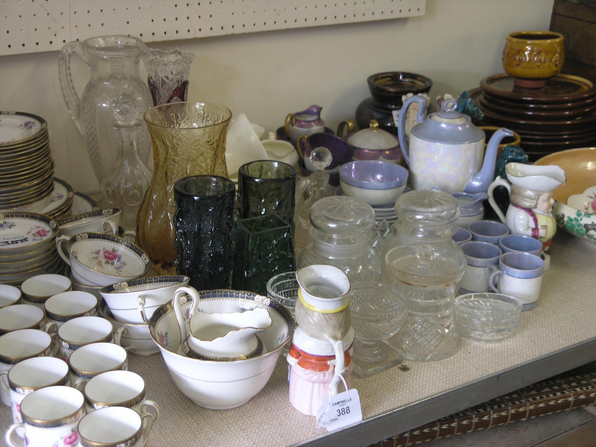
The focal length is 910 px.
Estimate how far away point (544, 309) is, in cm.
129.0
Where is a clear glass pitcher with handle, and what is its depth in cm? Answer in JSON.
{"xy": [104, 92], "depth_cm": 135.0}
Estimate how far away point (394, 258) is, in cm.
124.8
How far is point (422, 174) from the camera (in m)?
1.429
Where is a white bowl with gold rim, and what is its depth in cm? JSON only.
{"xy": [221, 373], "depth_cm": 103.9}
